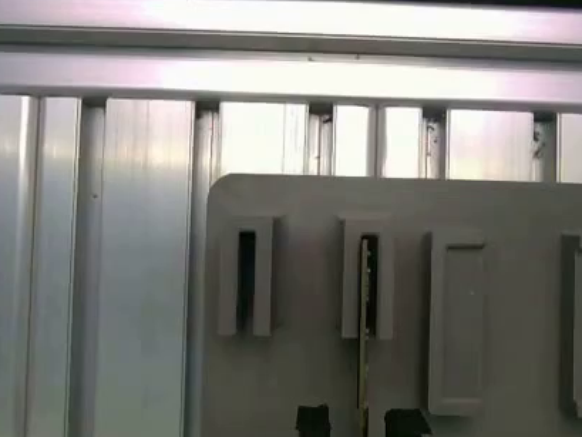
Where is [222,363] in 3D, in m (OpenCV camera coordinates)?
(-0.023, 0.048, 0.189)

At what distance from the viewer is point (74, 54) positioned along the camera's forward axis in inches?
7.93

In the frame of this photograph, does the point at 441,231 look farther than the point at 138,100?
No

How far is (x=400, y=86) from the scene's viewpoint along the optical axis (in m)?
0.20

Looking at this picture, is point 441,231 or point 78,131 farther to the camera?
point 78,131

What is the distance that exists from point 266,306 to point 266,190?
42 mm

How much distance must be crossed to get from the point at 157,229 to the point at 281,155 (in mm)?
50

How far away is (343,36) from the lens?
0.20 metres

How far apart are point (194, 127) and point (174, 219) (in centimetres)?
3.3

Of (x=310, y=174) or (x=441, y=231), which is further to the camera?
(x=310, y=174)

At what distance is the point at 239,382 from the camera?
18.9cm

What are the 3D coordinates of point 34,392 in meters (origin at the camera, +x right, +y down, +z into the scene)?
(-0.088, 0.060, 0.198)

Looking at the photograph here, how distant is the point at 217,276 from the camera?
0.19m

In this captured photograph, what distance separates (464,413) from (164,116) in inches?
5.55

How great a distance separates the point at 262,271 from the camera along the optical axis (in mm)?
167

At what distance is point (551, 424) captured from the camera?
184 mm

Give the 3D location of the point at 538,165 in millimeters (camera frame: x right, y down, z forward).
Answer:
(88, -19, 195)

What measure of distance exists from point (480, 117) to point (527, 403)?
0.10m

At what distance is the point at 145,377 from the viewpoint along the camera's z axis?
0.645 feet

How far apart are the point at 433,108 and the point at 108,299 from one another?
0.432 feet

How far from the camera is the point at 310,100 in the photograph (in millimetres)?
198
